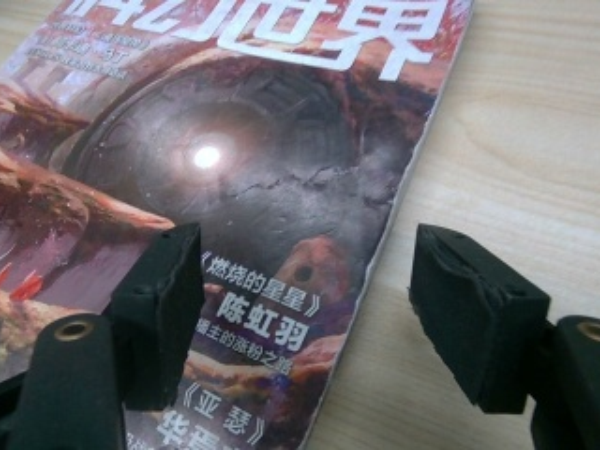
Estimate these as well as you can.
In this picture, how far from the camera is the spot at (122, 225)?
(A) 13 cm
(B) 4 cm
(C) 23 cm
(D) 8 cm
(A) 13 cm
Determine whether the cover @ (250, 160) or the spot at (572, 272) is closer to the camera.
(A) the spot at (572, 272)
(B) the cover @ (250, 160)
(A) the spot at (572, 272)
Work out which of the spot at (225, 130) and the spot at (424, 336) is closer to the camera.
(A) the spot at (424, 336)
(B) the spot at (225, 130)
(A) the spot at (424, 336)
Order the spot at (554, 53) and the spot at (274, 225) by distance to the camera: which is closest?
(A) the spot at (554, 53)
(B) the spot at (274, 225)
(B) the spot at (274, 225)
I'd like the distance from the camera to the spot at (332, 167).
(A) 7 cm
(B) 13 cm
(B) 13 cm
